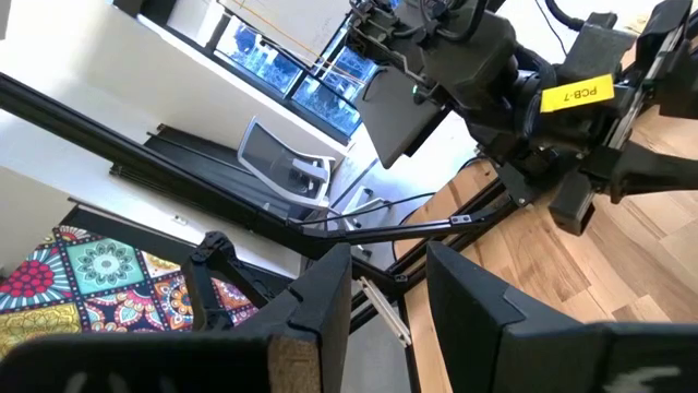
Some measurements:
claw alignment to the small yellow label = 14 cm to the right and 4 cm up
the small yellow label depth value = 22 cm
